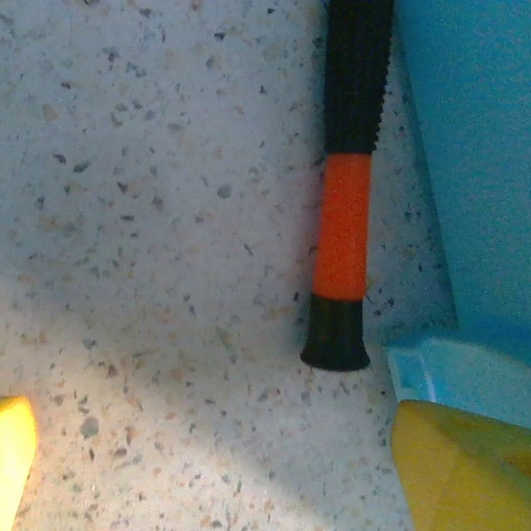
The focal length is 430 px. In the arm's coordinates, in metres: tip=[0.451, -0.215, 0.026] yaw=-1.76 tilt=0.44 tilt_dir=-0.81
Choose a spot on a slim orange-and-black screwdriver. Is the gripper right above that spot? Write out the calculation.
Slim orange-and-black screwdriver: pixel (358, 33)
Going straight down, the gripper lands at: (199, 401)
Error right in the image ≈ 0.034 m
Error up in the image ≈ 0.084 m
Image right, in the arm's axes = (cos(yaw), sin(yaw)) = (cos(-1.76), sin(-1.76)) = (-0.188, -0.982)
Image up, in the arm's axes = (-sin(yaw), cos(yaw)) = (0.982, -0.188)
Move = error right · image right + error up · image up = 0.034 · (-0.188, -0.982) + 0.084 · (0.982, -0.188) = (0.076, -0.049) m
Goal = tip + move = (0.451, -0.215) + (0.076, -0.049) = (0.527, -0.264) m
Length of the move = √(0.076² + (-0.049)²) = 0.090 m
Lined up (within 0.02 m)? 0.090 ≥ 0.02, so no
